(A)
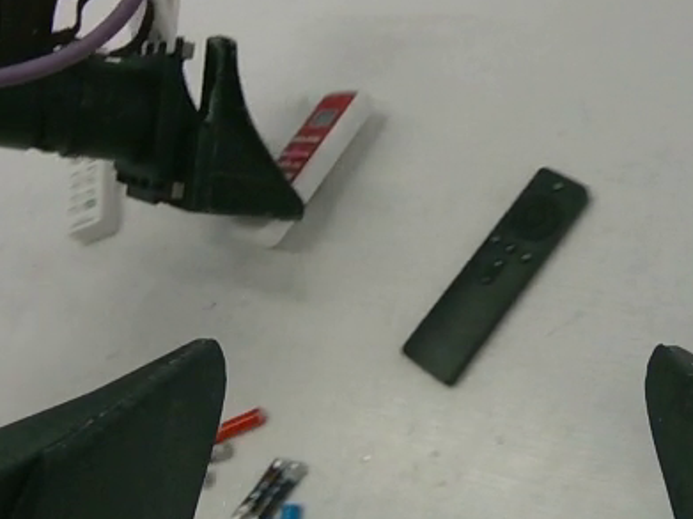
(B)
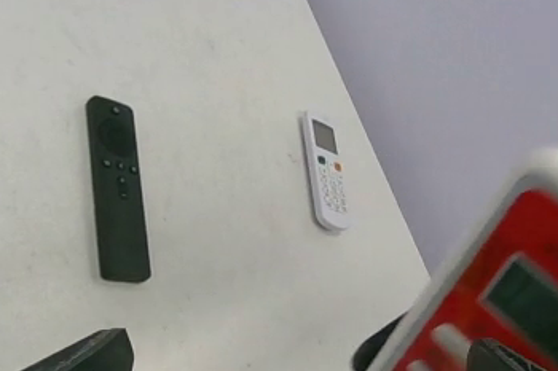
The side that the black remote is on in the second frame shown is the left.
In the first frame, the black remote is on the right.
